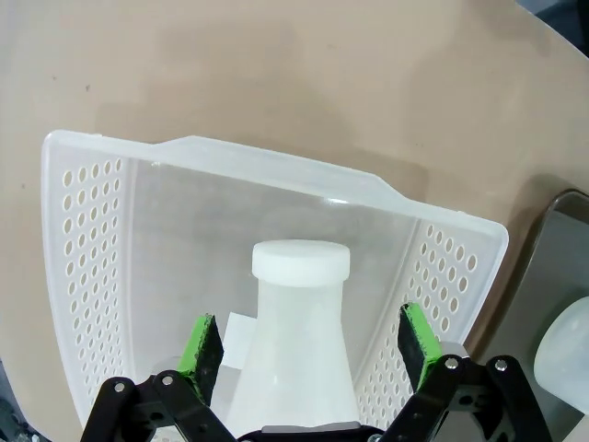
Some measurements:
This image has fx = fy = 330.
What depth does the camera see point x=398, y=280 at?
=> 0.211 metres from the camera.
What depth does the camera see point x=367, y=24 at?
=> 0.166 metres from the camera.
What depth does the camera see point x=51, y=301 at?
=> 0.134 metres from the camera.
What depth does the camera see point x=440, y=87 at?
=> 0.177 metres from the camera.
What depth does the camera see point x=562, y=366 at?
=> 0.194 metres from the camera.
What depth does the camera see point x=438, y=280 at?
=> 0.172 metres from the camera.
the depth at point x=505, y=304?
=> 0.217 metres from the camera.
